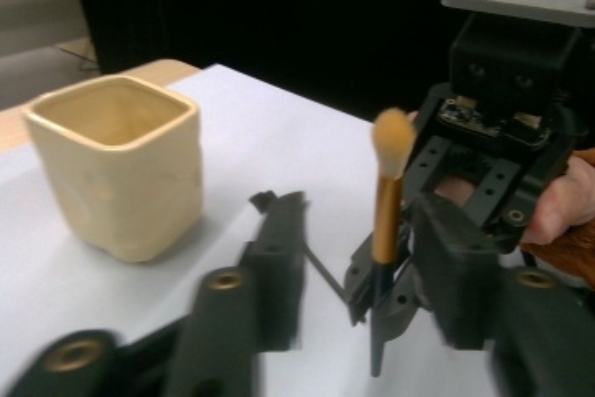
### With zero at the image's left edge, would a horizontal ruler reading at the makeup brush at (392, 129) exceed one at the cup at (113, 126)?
yes

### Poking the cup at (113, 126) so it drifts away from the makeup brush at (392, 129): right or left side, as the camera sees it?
right

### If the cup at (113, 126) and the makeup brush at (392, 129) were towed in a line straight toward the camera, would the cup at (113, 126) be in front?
no

